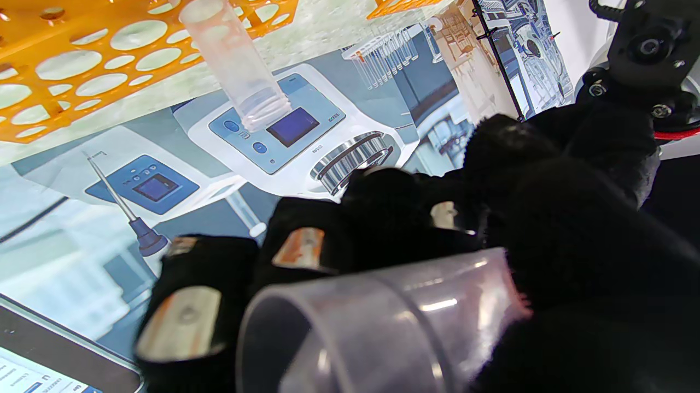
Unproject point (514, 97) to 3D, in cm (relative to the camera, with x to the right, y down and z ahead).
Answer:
(84.6, -51.0, 150.9)

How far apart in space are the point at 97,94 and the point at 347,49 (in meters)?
0.850

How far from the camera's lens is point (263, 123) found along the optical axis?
170 millimetres

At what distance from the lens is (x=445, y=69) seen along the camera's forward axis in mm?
1214

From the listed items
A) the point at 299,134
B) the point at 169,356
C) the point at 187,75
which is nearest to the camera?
the point at 169,356

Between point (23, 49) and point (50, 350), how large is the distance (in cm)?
45.6

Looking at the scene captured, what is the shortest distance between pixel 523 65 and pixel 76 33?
1.993m

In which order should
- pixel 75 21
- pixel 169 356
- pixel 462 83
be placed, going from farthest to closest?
pixel 462 83
pixel 75 21
pixel 169 356

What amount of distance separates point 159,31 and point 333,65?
773 mm

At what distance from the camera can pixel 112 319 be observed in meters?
0.436

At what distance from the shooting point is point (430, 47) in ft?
3.888

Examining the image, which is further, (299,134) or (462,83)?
(462,83)

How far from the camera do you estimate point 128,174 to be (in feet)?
1.579

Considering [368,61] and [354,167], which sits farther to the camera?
[368,61]

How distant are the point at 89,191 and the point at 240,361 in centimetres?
53.2

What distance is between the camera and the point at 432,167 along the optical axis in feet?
3.700

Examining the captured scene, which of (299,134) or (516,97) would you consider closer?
(299,134)

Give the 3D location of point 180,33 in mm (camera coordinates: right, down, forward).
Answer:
(-99, -98, 175)

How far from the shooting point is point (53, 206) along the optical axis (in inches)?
16.39

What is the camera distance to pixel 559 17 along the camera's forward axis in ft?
8.647

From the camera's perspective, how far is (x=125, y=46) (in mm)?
160

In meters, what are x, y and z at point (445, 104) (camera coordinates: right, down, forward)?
(0.402, -0.383, 1.220)
